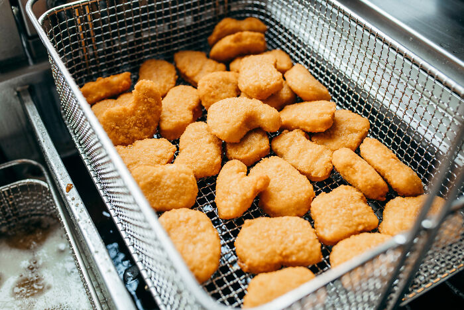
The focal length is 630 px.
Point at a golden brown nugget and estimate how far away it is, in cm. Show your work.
Pixel: (276, 244)
Endpoints: (235, 247), (318, 241)
Size in the image = √((318 - 235)² + (247 - 241)²) = 83 px
Actual size ≈ 5.0 cm
Distance = focal length × actual size / size in the image = 630 × 5.0 / 83 = 38.0 cm
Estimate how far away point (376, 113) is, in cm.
46.5
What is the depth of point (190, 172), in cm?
41.0
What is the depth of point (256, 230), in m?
0.38
